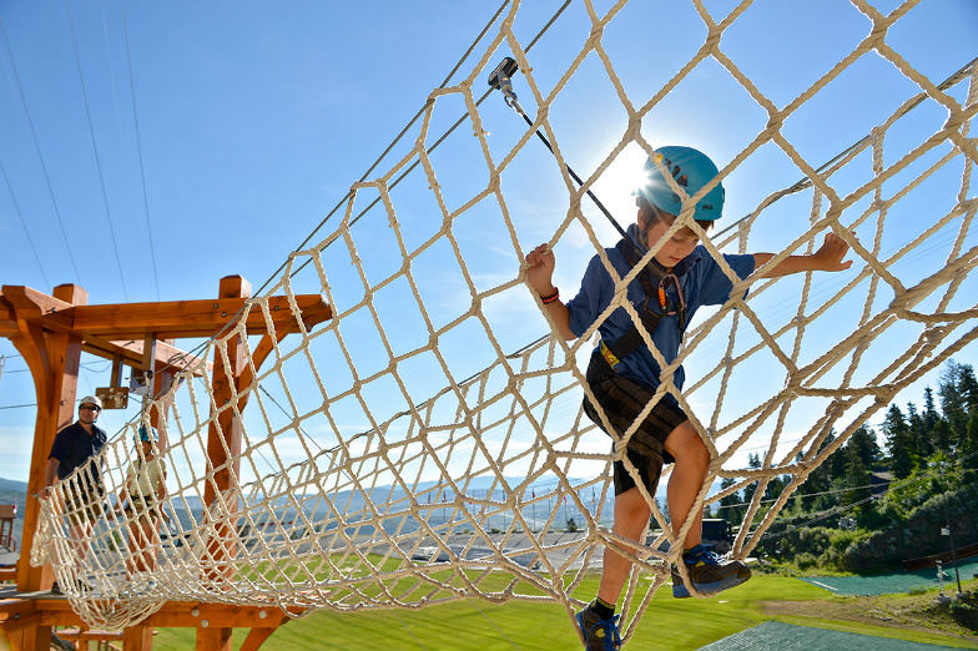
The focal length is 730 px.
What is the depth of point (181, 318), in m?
4.784
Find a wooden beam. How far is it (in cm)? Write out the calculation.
Location: (188, 317)
Opposite edges: (44, 322), (331, 312)
Span in pixels = √((331 - 44)² + (322 - 312)²) = 287 px
Actual span ≈ 190.4 cm
Distance from the camera = focal length · actual span / span in pixels = 730 · 190.4 / 287 = 484.3 cm
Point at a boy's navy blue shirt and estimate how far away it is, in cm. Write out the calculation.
Location: (668, 331)
Opposite edges: (574, 333), (752, 271)
Span in pixels = √((752 - 574)² + (333 - 271)²) = 188 px
Actual span ≈ 49.4 cm
Distance from the camera = focal length · actual span / span in pixels = 730 · 49.4 / 188 = 191.8 cm
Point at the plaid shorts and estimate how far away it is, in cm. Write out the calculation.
Location: (623, 418)
Opposite edges: (596, 352), (658, 485)
Span in pixels = √((658 - 596)² + (485 - 352)²) = 147 px
Actual span ≈ 36.3 cm
Distance from the camera = focal length · actual span / span in pixels = 730 · 36.3 / 147 = 180.3 cm
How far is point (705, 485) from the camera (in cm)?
164.3
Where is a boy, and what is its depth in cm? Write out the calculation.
Location: (639, 368)
Opposite edges: (620, 645), (672, 147)
Span in pixels = √((672 - 620)² + (645 - 147)²) = 501 px
Actual span ≈ 126.5 cm
Distance from the camera = focal length · actual span / span in pixels = 730 · 126.5 / 501 = 184.3 cm
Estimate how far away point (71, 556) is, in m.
4.557
